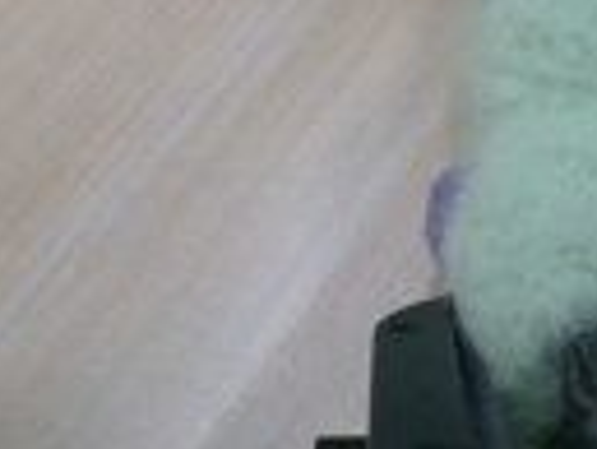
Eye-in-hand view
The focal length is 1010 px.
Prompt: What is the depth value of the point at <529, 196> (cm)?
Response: 9.5 cm

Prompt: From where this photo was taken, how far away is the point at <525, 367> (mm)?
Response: 88 mm

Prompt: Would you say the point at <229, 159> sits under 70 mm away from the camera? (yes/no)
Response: No

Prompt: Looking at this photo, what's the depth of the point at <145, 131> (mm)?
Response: 151 mm

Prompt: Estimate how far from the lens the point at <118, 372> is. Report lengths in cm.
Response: 13.2 cm

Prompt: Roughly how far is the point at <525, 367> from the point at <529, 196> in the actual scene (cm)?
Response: 1.7 cm

